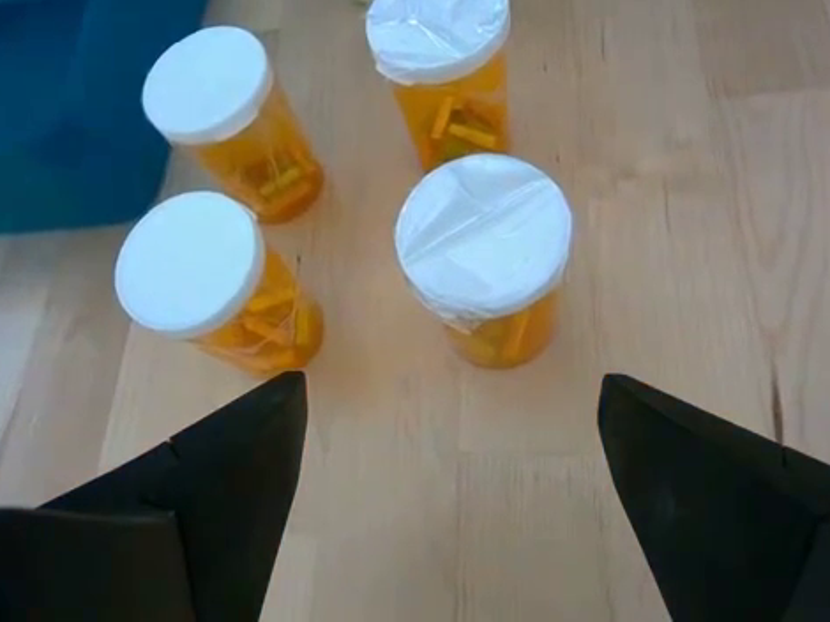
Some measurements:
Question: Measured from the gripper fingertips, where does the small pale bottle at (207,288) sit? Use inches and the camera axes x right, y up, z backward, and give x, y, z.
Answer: (-2.5, 1.0, -2.0)

